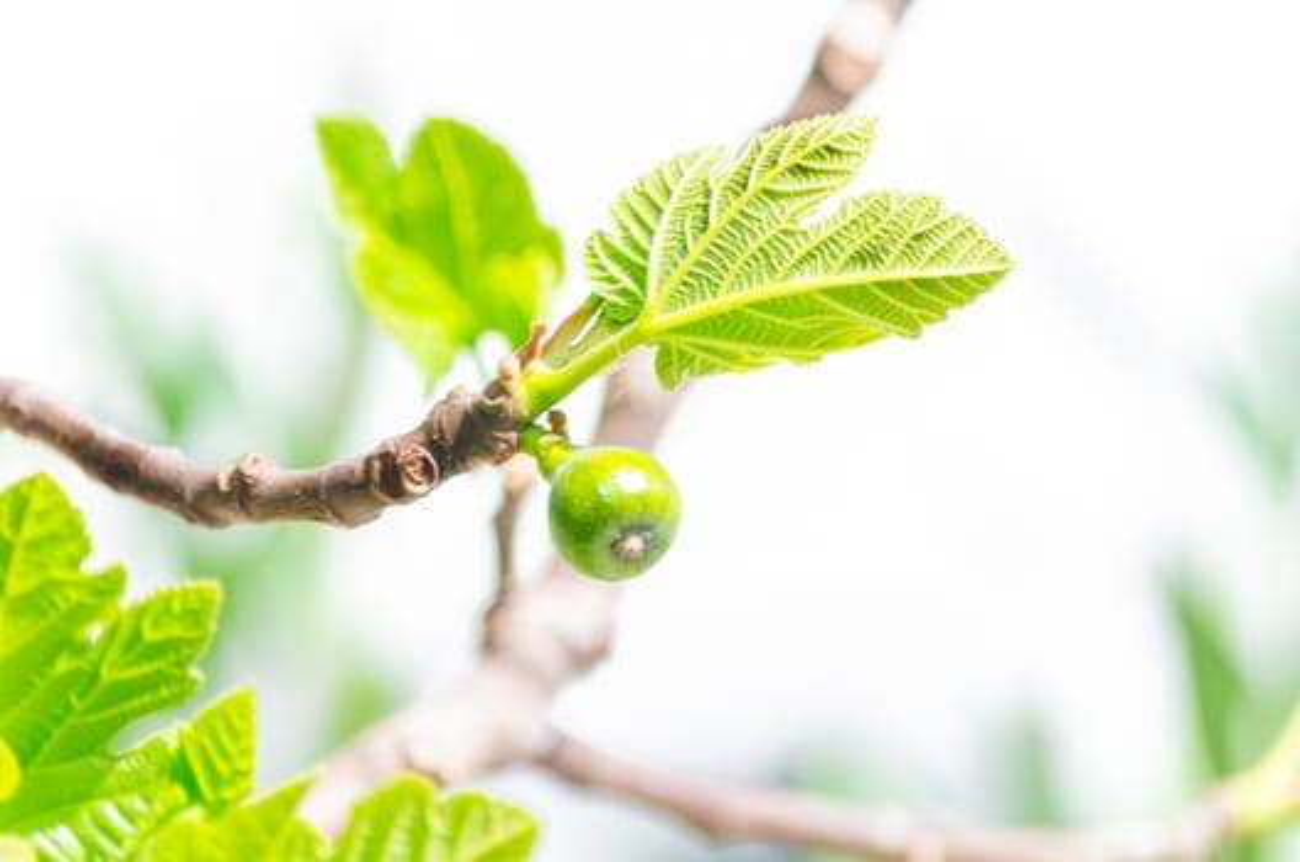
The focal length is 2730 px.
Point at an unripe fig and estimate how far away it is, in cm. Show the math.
Pixel: (609, 508)
Edges: (552, 444), (656, 560)
Apparent size = √((656 - 552)² + (560 - 444)²) = 156 px
Physical size ≈ 2.1 cm
Distance from the camera = focal length · physical size / apparent size = 2730 · 2.1 / 156 = 36.8 cm
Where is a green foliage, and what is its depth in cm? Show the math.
Pixel: (766, 259)
Edges: (525, 378), (968, 220)
Apparent size = √((968 - 525)² + (378 - 220)²) = 470 px
Physical size ≈ 6.6 cm
Distance from the camera = focal length · physical size / apparent size = 2730 · 6.6 / 470 = 38.3 cm
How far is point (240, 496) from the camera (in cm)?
38.9
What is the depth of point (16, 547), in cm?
37.4
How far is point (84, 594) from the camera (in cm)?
38.0
